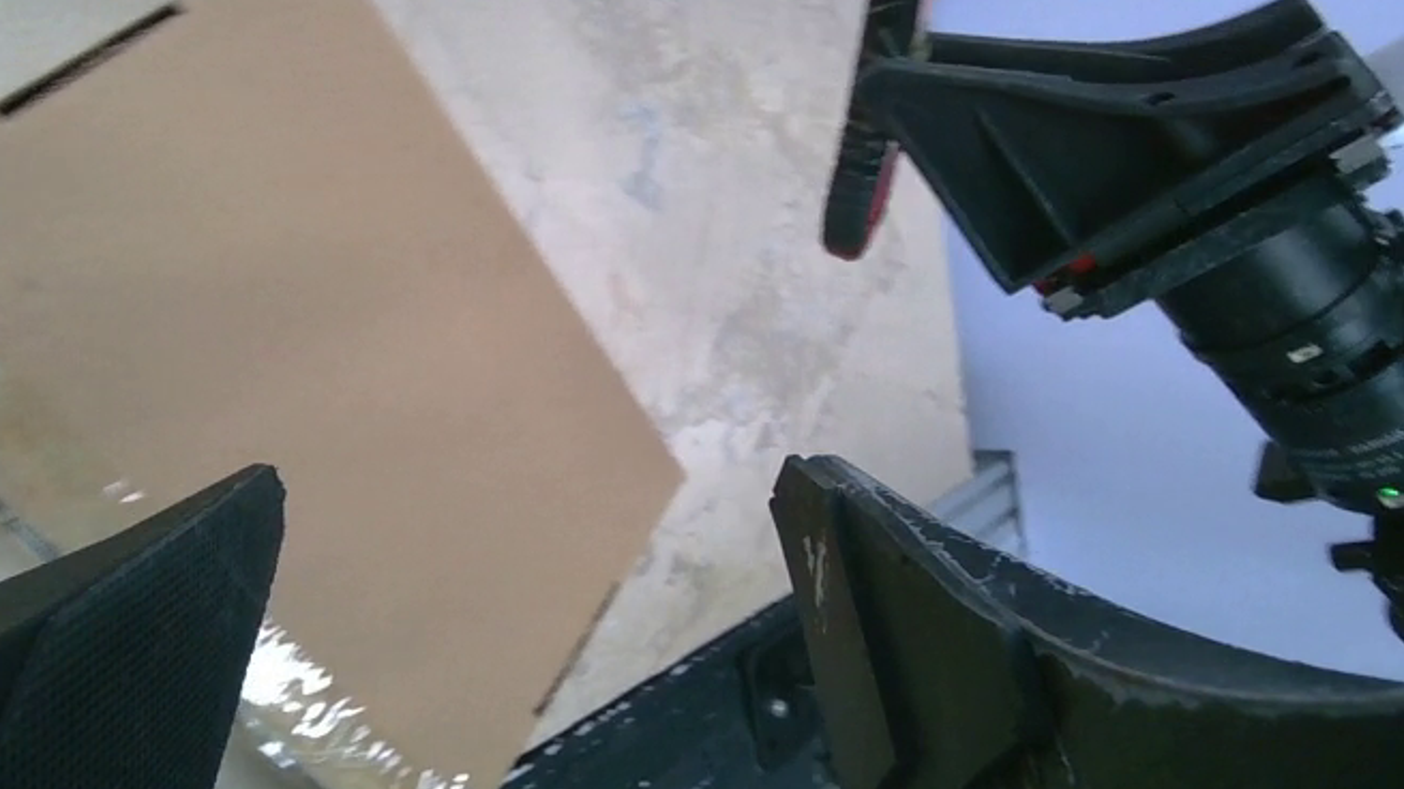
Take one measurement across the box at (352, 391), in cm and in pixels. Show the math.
True size ≈ 25.5 cm
Opposite edges: (12, 94), (600, 607)
Size in the image = √((600 - 12)² + (607 - 94)²) = 780 px
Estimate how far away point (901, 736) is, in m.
0.11
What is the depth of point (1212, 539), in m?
0.68
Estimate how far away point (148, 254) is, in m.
0.25
